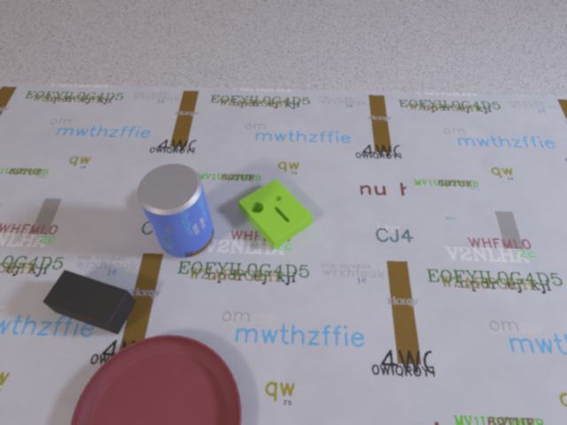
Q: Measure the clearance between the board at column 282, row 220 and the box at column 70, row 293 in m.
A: 0.178
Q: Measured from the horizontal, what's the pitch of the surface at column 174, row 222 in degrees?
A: 90
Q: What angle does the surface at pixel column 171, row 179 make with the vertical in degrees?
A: 90
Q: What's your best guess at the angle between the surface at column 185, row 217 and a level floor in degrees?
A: 90
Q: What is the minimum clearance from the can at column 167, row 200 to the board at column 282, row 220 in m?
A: 0.043
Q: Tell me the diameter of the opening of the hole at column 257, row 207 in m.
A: 0.018
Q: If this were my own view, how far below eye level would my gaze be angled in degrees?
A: 56
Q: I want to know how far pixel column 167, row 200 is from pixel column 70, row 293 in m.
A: 0.160
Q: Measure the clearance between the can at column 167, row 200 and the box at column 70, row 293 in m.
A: 0.071
